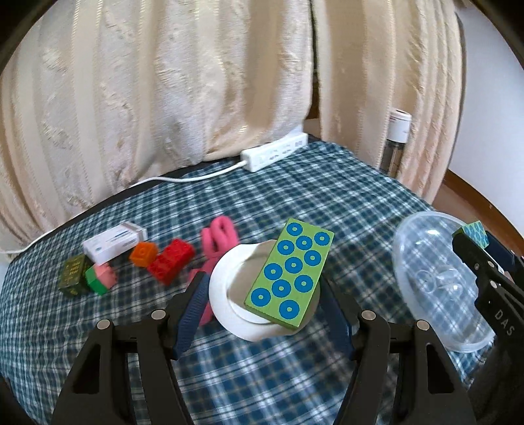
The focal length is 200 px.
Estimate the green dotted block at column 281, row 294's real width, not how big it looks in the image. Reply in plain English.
The green dotted block at column 281, row 294 has a width of 29 mm.

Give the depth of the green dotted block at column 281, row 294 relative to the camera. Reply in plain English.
The depth of the green dotted block at column 281, row 294 is 95 mm.

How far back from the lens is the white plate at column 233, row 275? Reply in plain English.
The depth of the white plate at column 233, row 275 is 116 mm.

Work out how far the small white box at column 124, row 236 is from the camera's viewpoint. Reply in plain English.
The small white box at column 124, row 236 has a depth from the camera of 257 mm.

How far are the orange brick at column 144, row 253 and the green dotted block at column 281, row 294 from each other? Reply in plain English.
The segment joining the orange brick at column 144, row 253 and the green dotted block at column 281, row 294 has a length of 229 mm.

